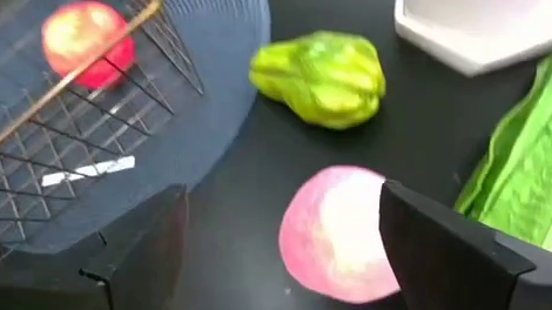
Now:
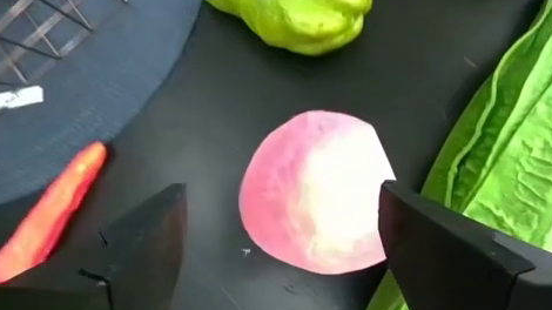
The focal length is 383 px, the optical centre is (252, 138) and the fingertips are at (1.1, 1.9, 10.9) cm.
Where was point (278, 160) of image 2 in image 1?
[307, 202]
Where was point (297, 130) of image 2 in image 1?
[322, 179]
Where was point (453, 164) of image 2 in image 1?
[460, 210]
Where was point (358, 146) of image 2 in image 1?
[369, 188]
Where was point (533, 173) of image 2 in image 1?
[522, 215]
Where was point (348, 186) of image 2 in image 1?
[360, 218]
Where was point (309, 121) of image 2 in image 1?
[332, 172]
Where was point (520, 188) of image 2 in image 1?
[512, 227]
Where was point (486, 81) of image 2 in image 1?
[488, 146]
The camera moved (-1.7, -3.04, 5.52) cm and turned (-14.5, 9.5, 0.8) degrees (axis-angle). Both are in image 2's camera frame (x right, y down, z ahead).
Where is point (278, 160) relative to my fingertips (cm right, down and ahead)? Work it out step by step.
Same point in image 1: (307, 202)
Lens distortion: small
Without the rotation = (307, 202) rotated by (14.5, -9.5, -0.8) degrees = (243, 104)
Disparity in y = 104 − 160 = -56 px
Pixels from centre = 104 − 138 = -34 px
Depth = (focal length × move down − pixels from centre × move ahead) / disparity = (383 × (-3.04) − (-34) × 5.52) / (-56) = (-1164.32 − (-187.68)) / (-56) = -976.64 / (-56) = 17.4 cm
Right of the camera = (x − centre x) × depth / focal length = (278 − 252) × 17.4 / 383 = 1.2 cm
Down from the camera = (y − centre y) × depth / focal length = (160 − 138) × 17.4 / 383 = 1.0 cm
From the fingertips = (right, down, depth) − fingertips = (1.2, 1.0, 17.4) − (1.1, 1.9, 10.9) = (0.1, -0.9, 6.5) cm
If I closed now, would that point be between the fingertips? no
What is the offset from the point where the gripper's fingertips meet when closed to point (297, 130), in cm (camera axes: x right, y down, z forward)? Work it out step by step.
Same point in image 1: (322, 179)
Lens distortion: small
Without the rotation = (322, 179) rotated by (14.5, -9.5, -0.8) degrees = (257, 81)
Disparity in y = 81 − 130 = -49 px
Pixels from centre = 81 − 138 = -57 px
Depth = (focal length × move down − pixels from centre × move ahead) / disparity = (383 × (-3.04) − (-57) × 5.52) / (-49) = (-1164.32 − (-314.64)) / (-49) = -849.68 / (-49) = 17.3 cm
Right of the camera = (x − centre x) × depth / focal length = (297 − 252) × 17.3 / 383 = 2.0 cm
Down from the camera = (y − centre y) × depth / focal length = (130 − 138) × 17.3 / 383 = -0.4 cm
From the fingertips = (right, down, depth) − fingertips = (2.0, -0.4, 17.3) − (1.1, 1.9, 10.9) = (0.9, -2.3, 6.4) cm
If I closed now, would that point be between the fingertips? no
